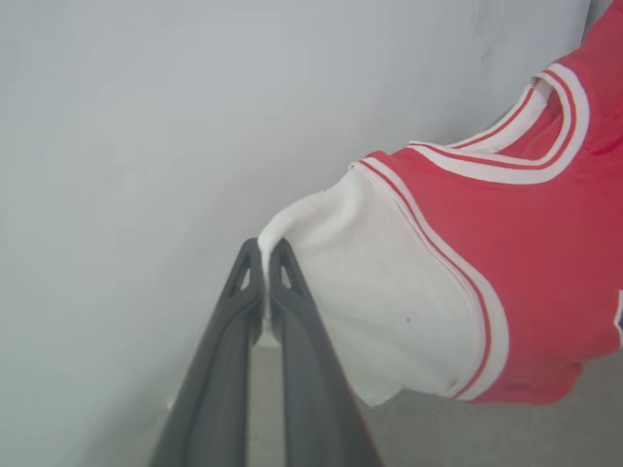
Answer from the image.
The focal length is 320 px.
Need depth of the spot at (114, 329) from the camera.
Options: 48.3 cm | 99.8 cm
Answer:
48.3 cm
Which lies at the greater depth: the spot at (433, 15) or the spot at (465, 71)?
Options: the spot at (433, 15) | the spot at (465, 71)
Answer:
the spot at (465, 71)
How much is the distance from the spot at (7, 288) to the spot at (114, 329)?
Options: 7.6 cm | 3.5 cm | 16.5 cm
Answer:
16.5 cm
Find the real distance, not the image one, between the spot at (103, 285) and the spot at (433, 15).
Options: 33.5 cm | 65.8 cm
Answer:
65.8 cm
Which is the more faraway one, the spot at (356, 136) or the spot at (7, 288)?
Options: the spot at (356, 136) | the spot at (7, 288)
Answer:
the spot at (356, 136)
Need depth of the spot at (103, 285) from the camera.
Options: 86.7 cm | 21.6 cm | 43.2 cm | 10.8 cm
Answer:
43.2 cm
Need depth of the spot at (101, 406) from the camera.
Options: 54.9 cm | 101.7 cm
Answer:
54.9 cm
